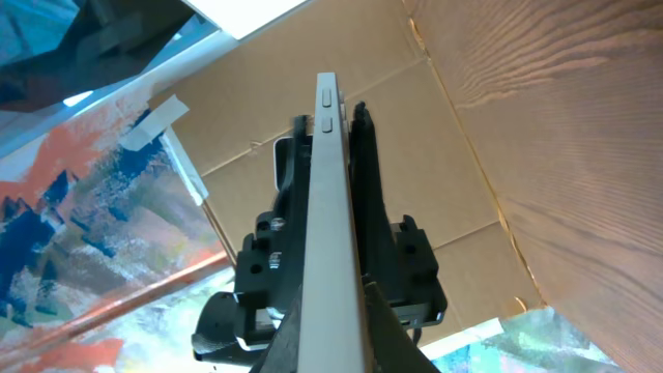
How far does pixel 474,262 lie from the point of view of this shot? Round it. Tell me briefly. Pixel 474,262 sits 73 cm from the camera.
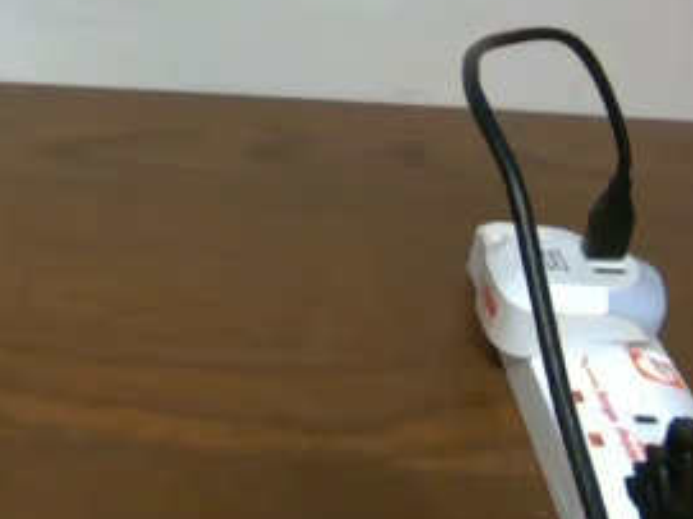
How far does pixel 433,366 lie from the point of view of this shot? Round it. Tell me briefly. Pixel 433,366 sits 37 cm from the camera.
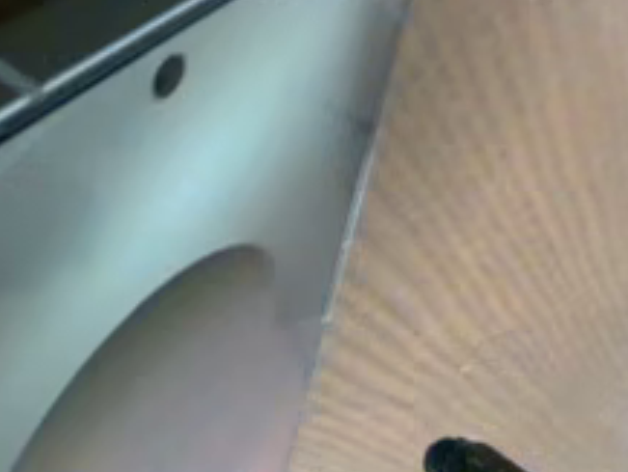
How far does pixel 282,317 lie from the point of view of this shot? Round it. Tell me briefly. Pixel 282,317 sits 12 cm from the camera.
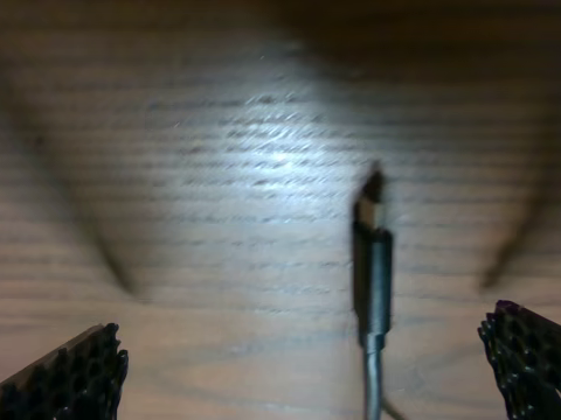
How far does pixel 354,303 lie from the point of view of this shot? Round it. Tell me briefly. Pixel 354,303 sits 10 cm from the camera.
